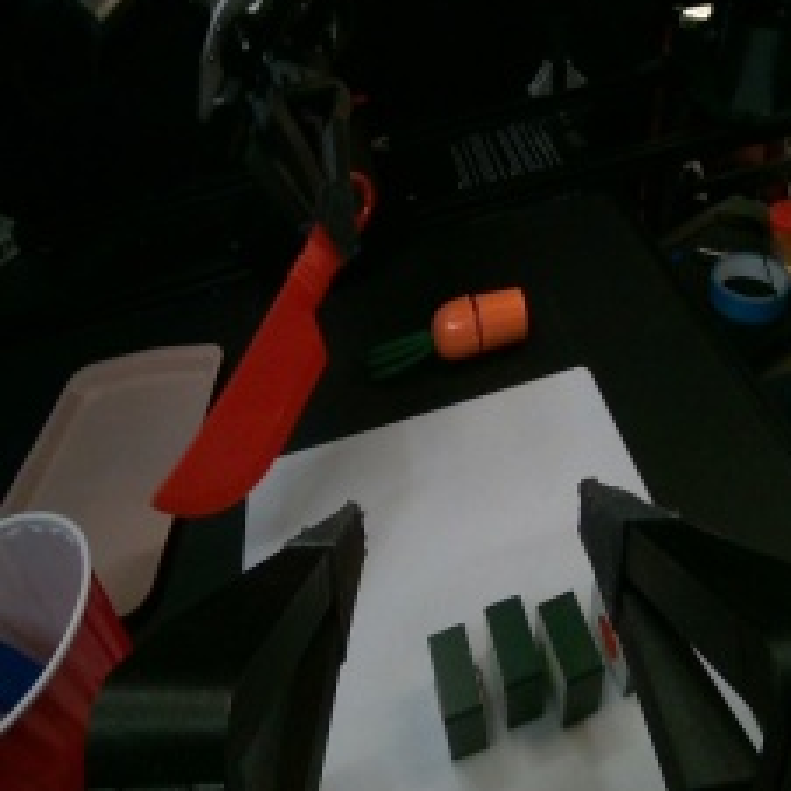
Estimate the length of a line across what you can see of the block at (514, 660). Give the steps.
Physical span ~ 2.1 cm
Edge pixels: (494, 665), (539, 656)
Span in the image = sqrt((539 - 494)**2 + (665 - 656)**2) = 46 px
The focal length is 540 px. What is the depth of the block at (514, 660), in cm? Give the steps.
Distance = focal length * physical span / span in the image = 540 * 2.1 / 46 = 24.7 cm
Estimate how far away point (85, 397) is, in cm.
49.4
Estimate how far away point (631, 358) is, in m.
0.417
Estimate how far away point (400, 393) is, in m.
0.432
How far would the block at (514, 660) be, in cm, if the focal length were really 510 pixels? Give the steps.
Distance = focal length * physical span / span in the image = 510 * 2.1 / 46 = 23.3 cm
